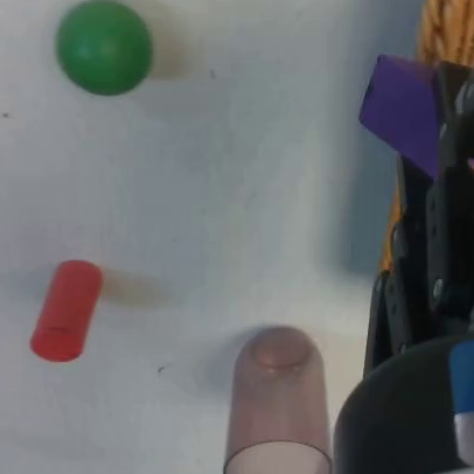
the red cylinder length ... 65 millimeters
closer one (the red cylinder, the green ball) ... the green ball
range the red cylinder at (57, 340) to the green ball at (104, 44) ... 182 millimeters
